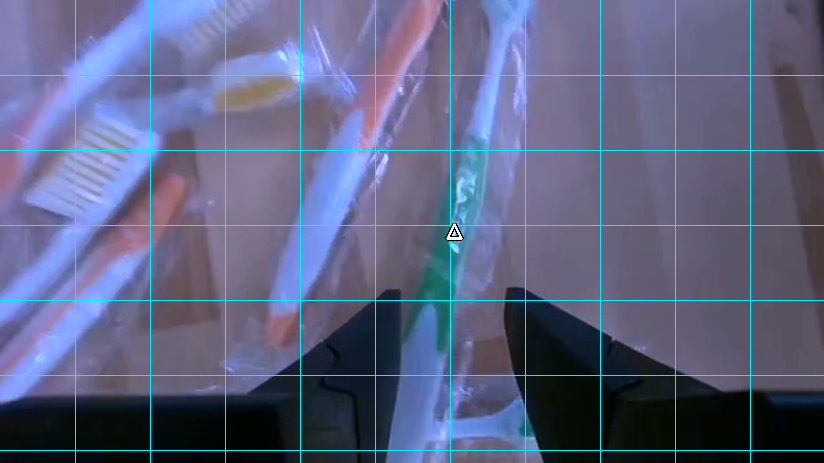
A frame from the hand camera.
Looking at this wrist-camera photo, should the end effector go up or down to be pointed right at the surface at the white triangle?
up
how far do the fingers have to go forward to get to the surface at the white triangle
1.6 cm
